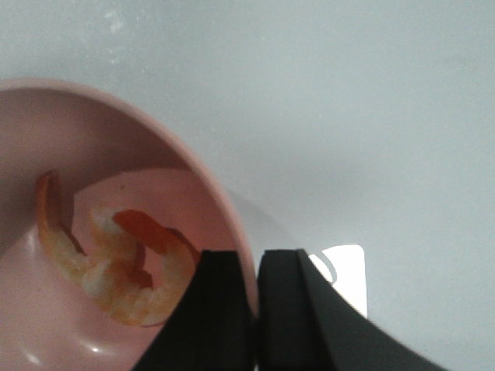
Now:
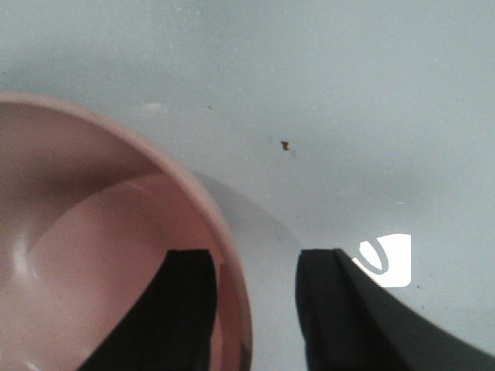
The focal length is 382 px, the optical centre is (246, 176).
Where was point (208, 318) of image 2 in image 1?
on the gripper
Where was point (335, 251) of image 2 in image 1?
on the gripper
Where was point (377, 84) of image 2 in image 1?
[309, 215]
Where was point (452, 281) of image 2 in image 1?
out of view
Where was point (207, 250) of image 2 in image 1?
on the gripper
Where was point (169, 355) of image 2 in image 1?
on the gripper
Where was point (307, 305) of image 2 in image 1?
on the gripper
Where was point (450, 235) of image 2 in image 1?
hidden
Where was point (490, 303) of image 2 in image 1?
out of view
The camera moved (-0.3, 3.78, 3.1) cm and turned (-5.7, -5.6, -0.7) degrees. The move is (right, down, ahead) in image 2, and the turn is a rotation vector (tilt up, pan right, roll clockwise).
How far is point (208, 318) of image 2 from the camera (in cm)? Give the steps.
Same point in image 1: it moves with the camera, so can't triangulate
Depth ≈ 8.7 cm
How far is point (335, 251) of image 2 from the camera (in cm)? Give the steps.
Same point in image 1: it moves with the camera, so can't triangulate
Depth ≈ 10.8 cm
